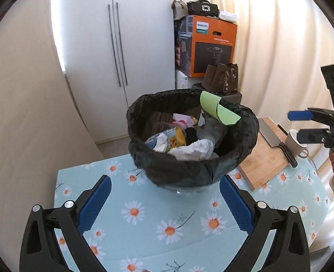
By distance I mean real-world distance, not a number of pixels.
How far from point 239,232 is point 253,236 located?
0.984ft

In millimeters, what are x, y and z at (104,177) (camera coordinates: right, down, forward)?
(-51, 34, 99)

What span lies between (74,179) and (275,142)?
0.743 m

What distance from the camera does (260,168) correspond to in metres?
0.344

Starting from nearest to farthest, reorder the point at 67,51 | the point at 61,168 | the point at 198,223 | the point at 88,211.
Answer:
1. the point at 88,211
2. the point at 198,223
3. the point at 61,168
4. the point at 67,51

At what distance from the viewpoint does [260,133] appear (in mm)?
453

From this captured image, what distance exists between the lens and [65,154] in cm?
49.3

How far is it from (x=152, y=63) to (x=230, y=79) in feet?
2.234

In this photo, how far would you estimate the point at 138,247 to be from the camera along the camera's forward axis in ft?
0.731

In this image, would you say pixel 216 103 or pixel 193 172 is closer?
pixel 193 172

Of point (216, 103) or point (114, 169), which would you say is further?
point (114, 169)

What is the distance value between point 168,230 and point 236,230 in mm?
167

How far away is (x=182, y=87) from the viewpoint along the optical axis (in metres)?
1.213

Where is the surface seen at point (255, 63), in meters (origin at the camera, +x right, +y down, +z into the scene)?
(0.680, -0.560, 0.761)

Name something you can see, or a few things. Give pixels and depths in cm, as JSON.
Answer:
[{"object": "black-lined bin", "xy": [187, 171], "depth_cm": 17.6}]

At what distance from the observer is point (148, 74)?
3.782 feet

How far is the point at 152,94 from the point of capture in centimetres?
32.3

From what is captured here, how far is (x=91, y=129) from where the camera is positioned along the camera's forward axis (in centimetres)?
130.3
